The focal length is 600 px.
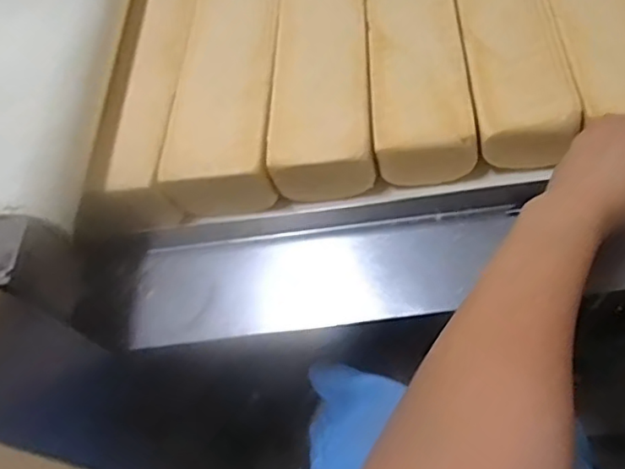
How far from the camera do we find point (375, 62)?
0.475 m

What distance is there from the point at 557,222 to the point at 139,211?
0.958 feet

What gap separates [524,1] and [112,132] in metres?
0.343

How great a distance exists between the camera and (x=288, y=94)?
18.88 inches

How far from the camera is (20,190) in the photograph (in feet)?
1.380

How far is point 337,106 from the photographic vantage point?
1.512 feet

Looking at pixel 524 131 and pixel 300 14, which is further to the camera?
pixel 300 14

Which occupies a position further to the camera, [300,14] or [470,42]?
[300,14]

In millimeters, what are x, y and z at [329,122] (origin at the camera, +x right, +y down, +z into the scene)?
(15, -85, 455)

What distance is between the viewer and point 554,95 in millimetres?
413

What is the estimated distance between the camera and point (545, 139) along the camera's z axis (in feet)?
1.353

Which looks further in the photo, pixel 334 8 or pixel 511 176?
pixel 334 8

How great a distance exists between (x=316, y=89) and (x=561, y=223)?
240 mm

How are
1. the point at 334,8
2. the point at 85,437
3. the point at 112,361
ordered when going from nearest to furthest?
the point at 85,437 → the point at 112,361 → the point at 334,8

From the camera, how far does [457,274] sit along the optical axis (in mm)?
448

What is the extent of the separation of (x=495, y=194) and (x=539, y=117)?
0.213 ft

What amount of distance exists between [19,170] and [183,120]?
0.116m

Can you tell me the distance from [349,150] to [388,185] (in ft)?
0.152

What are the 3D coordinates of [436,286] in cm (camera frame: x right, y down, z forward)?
(9.6, 3.9, 45.2)

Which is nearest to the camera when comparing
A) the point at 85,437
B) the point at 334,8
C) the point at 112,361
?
the point at 85,437

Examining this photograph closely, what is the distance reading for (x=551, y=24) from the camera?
0.456 metres

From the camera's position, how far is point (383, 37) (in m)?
0.486

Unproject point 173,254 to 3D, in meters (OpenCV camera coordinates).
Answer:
(-0.099, 0.014, 0.475)
